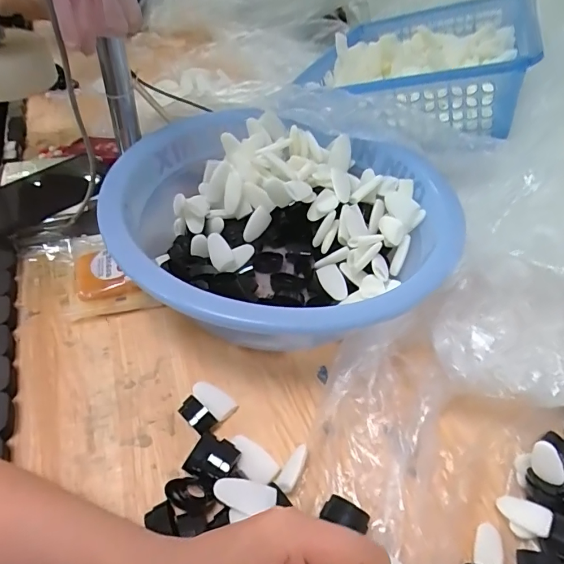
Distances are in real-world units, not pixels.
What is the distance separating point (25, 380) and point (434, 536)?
360 millimetres

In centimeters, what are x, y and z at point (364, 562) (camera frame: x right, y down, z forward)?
(3.5, 11.8, 18.3)

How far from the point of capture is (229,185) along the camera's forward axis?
514 mm

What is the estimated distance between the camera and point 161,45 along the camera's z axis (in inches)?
43.35

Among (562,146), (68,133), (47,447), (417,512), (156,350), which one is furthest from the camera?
(68,133)

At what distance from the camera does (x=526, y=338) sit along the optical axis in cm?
36.6

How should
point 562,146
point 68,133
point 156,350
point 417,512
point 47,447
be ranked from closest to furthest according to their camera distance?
point 417,512, point 47,447, point 156,350, point 562,146, point 68,133

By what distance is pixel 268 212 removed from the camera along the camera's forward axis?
20.27 inches

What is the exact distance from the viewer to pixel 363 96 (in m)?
0.532

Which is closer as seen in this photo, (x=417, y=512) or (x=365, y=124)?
(x=417, y=512)

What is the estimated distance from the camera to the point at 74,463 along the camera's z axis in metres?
0.348

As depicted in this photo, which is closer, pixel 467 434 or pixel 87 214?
pixel 467 434

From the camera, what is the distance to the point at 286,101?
52.8cm

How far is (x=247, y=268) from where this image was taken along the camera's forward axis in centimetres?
48.9

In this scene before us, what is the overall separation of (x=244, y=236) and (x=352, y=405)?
23.7 centimetres

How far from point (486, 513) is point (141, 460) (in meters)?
0.271

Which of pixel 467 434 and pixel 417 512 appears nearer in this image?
pixel 417 512

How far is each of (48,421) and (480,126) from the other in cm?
54.3

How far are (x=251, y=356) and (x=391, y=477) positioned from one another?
0.161 m

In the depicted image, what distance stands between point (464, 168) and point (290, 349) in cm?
28.6

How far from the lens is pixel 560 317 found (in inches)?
13.92

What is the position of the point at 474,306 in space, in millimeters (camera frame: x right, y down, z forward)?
(174, 22, 394)

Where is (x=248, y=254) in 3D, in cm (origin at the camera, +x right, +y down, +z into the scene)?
(-3.7, -3.1, 48.7)
